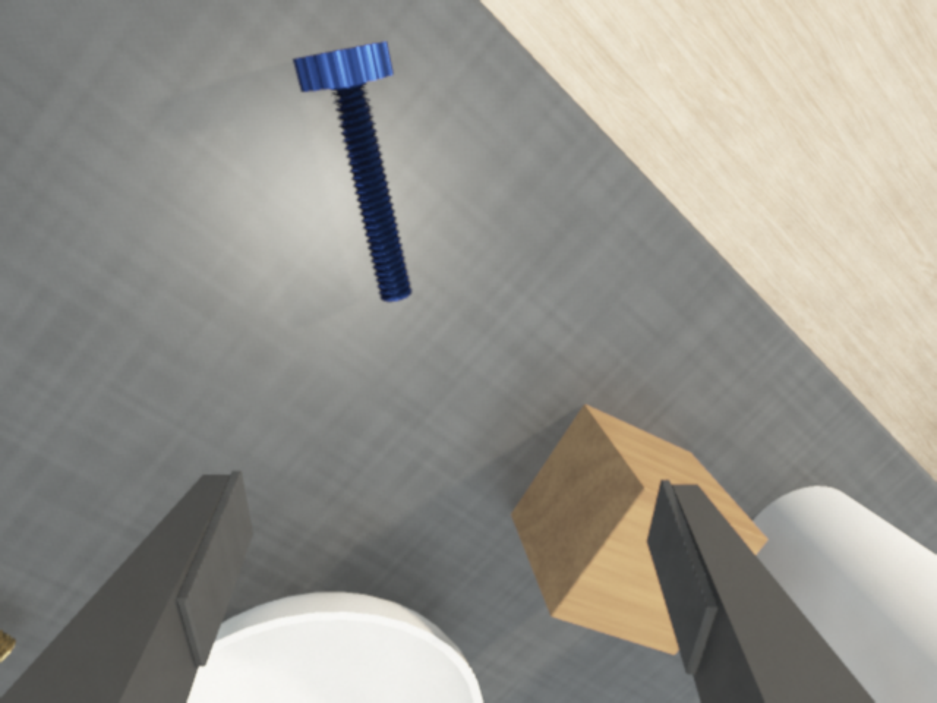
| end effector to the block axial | 4cm |
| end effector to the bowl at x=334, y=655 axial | 6cm |
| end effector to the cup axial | 5cm |
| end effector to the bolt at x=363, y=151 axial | 8cm |
